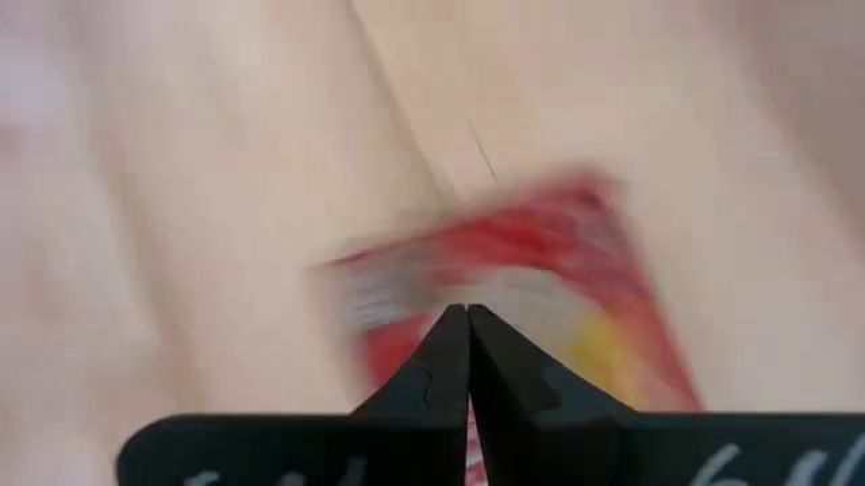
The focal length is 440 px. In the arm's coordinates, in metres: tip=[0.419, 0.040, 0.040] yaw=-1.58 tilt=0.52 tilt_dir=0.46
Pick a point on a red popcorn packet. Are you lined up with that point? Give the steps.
Red popcorn packet: at (533, 258)
Where the gripper would land: (490, 311)
Gap right in the image ≈ 0.014 m
Gap up in the image ≈ 0.017 m
Image right, in the arm's axes = (cos(yaw), sin(yaw)) = (cos(-1.58), sin(-1.58)) = (-0.009, -1.000)
Image up, in the arm's axes = (-sin(yaw), cos(yaw)) = (1.000, -0.009)
Move = gap right × image right + gap up × image up = 0.014 × (-0.009, -1.000) + 0.017 × (1.000, -0.009) = (0.017, -0.014) m
Target = tip + move = (0.419, 0.040) + (0.017, -0.014) = (0.436, 0.026) m
Length of the move = √(0.017² + (-0.014)²) = 0.022 m
Lined up (within 0.02 m)? 0.022 ≥ 0.02, so no
